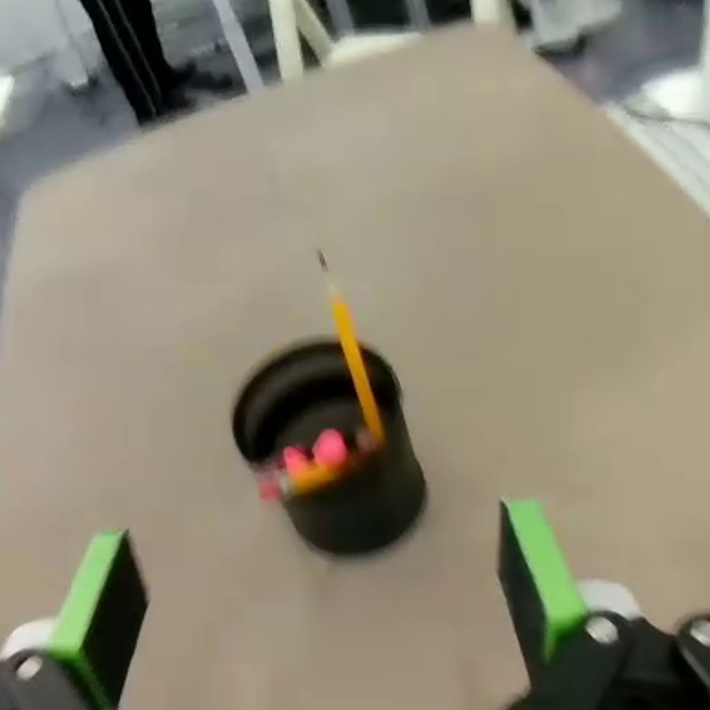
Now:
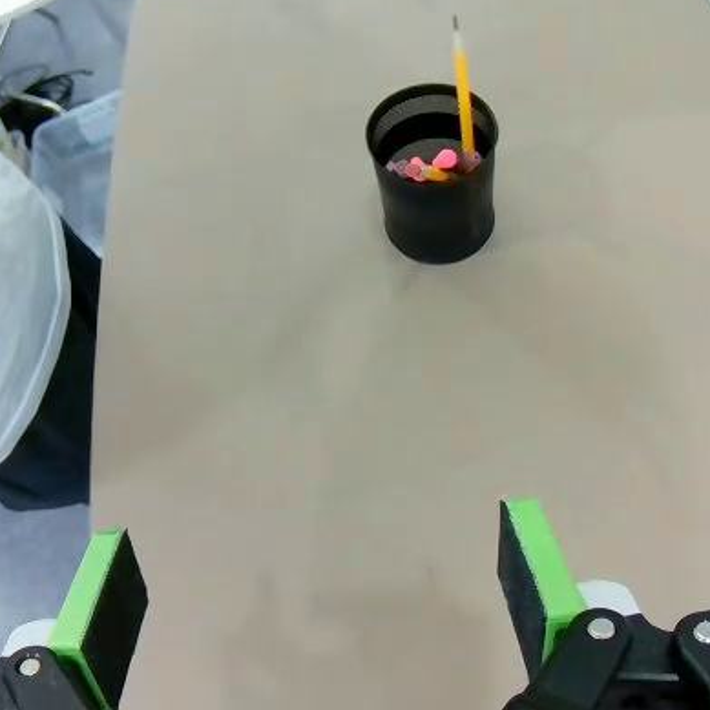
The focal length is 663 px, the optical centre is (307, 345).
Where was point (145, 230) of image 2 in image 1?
[19, 551]
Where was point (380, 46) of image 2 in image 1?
[268, 291]
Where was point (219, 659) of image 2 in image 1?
out of view
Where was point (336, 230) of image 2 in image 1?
[234, 538]
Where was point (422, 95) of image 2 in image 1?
[300, 360]
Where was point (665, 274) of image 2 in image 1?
[658, 512]
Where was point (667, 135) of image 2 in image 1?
[626, 328]
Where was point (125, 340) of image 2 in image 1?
hidden
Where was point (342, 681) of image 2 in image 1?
out of view
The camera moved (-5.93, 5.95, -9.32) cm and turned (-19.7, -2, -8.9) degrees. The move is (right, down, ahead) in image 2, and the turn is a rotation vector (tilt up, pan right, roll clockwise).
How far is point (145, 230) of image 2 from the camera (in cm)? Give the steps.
In image 1: (19, 551)
Lens distortion: too large to triangulate
Estimated depth ≈ 54.0 cm
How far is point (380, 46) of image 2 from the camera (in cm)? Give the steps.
In image 1: (268, 291)
Lens distortion: too large to triangulate
Estimated depth ≈ 56.1 cm
